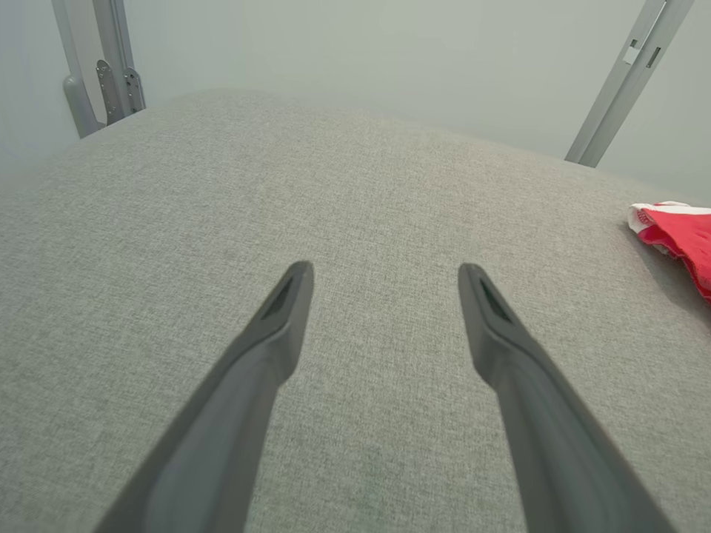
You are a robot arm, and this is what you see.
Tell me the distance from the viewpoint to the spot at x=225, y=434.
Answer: Around 6.4 cm
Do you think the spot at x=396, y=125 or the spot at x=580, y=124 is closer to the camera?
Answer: The spot at x=396, y=125
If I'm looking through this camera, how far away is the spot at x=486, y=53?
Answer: Around 63.4 cm
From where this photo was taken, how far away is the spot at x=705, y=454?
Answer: Around 17.2 cm
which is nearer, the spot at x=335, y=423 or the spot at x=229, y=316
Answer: The spot at x=335, y=423
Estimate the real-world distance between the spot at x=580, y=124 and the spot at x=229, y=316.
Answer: Around 76.4 cm
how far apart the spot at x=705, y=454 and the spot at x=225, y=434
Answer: Around 24.0 cm
